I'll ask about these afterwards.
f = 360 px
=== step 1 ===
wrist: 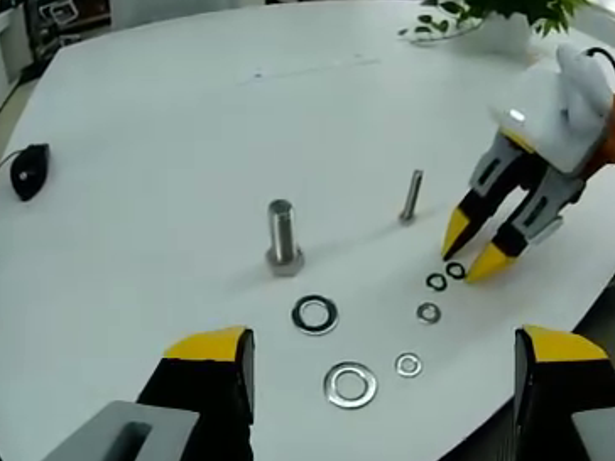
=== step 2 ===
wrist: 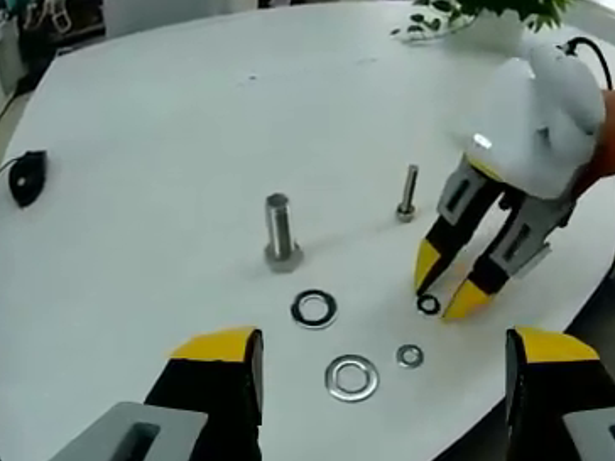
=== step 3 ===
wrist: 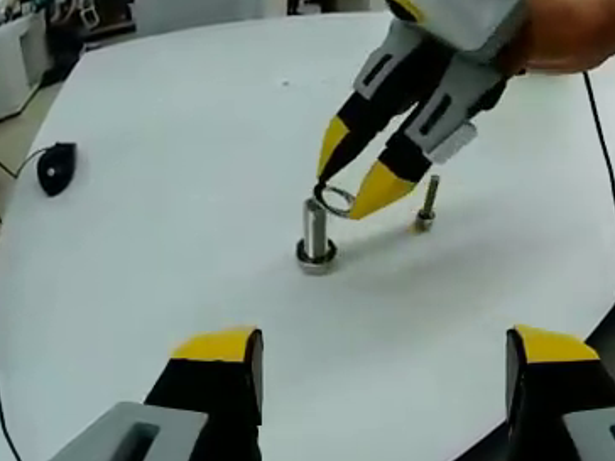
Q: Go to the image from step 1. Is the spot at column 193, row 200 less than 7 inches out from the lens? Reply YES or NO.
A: NO.
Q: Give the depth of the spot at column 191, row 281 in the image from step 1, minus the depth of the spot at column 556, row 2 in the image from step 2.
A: -13.5 inches.
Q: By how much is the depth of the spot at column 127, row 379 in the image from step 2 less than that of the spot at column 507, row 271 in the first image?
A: 2.6 inches.
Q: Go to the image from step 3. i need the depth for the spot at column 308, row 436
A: 8.4 inches.
